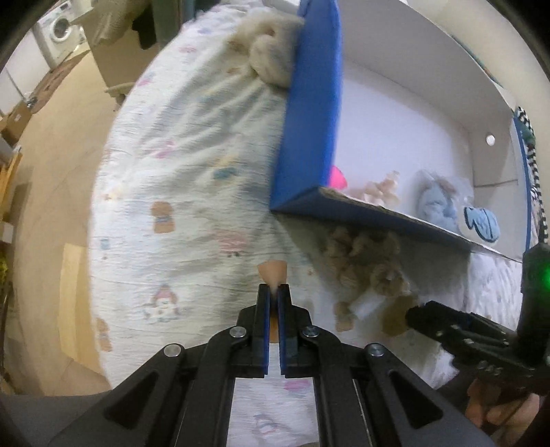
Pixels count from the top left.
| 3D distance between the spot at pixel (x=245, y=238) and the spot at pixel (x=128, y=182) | 4.7 in |
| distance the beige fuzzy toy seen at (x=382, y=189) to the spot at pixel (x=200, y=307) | 6.6 in |
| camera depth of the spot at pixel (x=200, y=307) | 5.8 in |
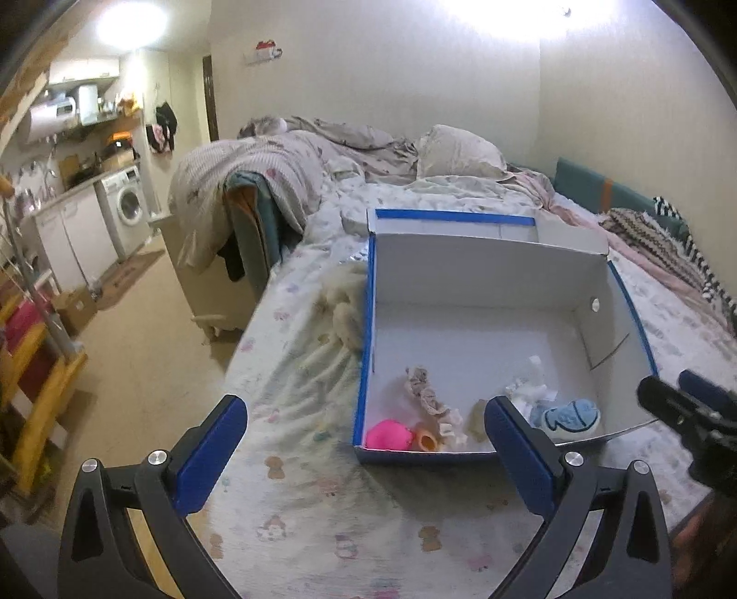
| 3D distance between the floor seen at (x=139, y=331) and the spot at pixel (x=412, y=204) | 57.0 in |
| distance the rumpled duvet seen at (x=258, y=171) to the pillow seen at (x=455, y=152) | 36.9 in |
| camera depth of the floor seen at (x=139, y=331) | 45.3 in |
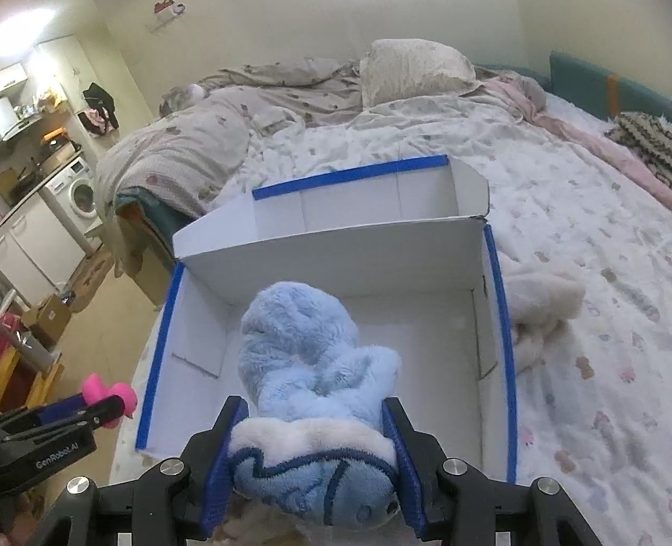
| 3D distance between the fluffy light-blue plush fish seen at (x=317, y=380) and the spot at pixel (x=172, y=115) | 45.0 in |
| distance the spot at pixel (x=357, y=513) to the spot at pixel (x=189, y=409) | 12.4 in |
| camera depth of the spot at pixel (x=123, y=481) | 12.1 in |
